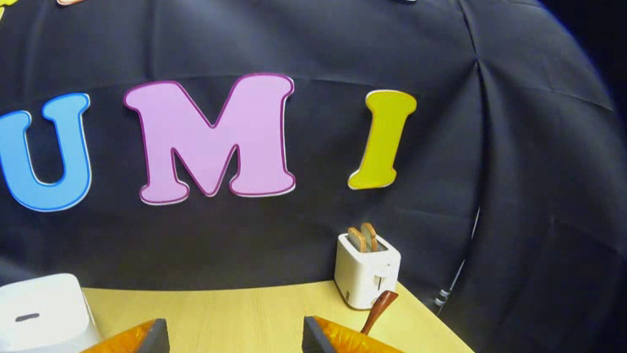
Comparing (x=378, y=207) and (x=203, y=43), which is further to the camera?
(x=378, y=207)

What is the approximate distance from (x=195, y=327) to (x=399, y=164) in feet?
2.338

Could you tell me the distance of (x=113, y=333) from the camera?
388 mm

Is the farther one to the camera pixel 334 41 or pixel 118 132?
pixel 334 41

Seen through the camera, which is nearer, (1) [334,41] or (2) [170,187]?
(2) [170,187]

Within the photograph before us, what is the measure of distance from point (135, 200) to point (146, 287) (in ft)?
1.022

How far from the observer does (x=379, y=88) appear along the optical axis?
0.648m

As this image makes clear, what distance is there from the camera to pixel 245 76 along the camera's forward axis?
1.701 ft

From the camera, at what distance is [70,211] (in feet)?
1.432

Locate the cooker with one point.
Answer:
(32, 317)

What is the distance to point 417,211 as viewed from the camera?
2.593 ft

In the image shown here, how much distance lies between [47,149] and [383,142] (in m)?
0.811

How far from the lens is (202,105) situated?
0.498 metres

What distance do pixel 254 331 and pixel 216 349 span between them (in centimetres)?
10.5

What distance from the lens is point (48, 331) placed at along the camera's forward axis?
0.174m

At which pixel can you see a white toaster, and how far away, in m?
(367, 267), 0.599 m

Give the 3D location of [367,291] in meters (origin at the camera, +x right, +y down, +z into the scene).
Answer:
(0.149, 0.303, 0.600)

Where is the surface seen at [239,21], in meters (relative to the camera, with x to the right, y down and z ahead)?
(-0.122, -0.389, 0.489)

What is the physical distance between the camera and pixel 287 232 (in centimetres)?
66.9
